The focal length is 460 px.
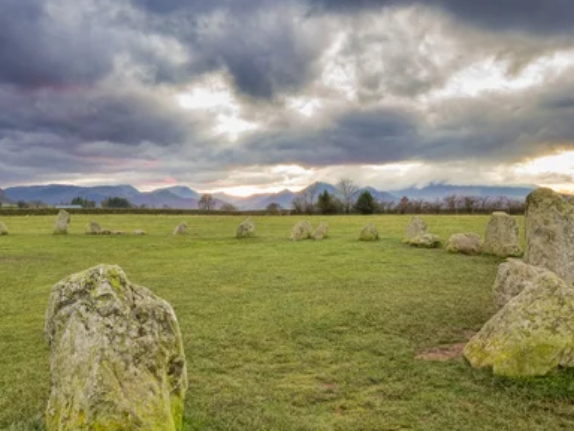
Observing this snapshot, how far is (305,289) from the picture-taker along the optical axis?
1613 cm

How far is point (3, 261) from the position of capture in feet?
80.3

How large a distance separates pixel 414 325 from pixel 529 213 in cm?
607

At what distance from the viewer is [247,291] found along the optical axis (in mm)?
16216

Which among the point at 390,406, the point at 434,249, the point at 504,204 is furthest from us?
the point at 504,204

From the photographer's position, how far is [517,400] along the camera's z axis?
6981mm

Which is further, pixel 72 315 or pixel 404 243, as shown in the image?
pixel 404 243

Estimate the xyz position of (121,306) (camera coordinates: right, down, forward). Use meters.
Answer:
(-1.93, 1.06, 5.51)

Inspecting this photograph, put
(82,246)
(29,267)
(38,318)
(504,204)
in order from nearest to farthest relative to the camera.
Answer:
1. (38,318)
2. (29,267)
3. (82,246)
4. (504,204)

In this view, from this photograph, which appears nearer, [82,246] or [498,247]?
[498,247]

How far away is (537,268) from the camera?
35.7ft

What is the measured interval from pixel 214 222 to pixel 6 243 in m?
31.5

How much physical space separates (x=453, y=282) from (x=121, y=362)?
13.9 metres

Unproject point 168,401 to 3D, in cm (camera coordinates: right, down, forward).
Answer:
(-142, 225, 567)

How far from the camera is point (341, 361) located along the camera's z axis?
364 inches

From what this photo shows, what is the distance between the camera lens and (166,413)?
220 inches

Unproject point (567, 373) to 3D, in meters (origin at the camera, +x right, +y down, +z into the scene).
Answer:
(4.66, 2.62, 7.48)

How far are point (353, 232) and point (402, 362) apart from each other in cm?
3244

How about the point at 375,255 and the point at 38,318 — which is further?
the point at 375,255

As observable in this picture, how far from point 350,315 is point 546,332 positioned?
5.73 meters

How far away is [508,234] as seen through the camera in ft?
76.6

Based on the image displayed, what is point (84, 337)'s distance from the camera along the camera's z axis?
17.4 feet

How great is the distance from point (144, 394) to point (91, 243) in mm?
31495
